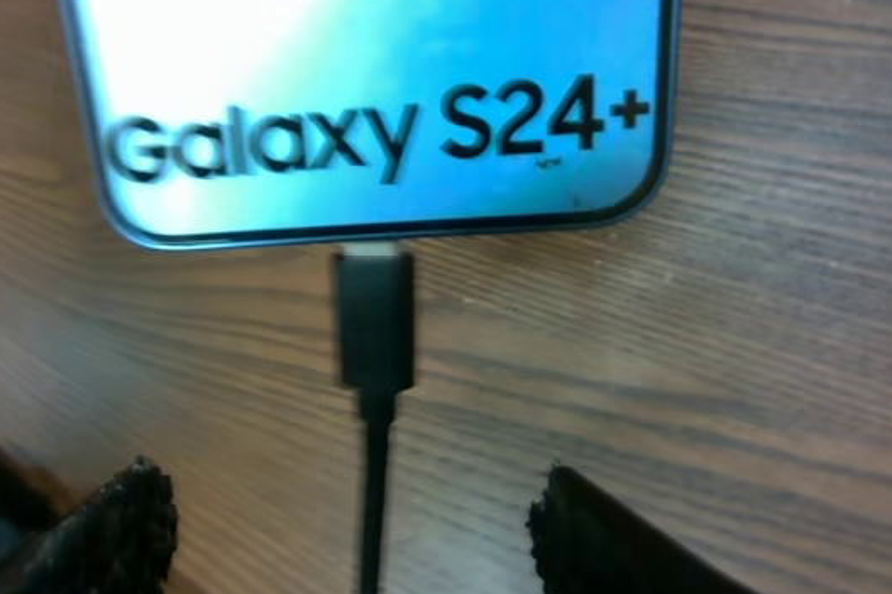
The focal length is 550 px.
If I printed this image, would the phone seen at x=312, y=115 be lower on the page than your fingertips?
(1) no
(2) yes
(1) no
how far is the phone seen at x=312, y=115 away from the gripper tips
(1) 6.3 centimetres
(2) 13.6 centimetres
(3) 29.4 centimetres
(1) 6.3 centimetres
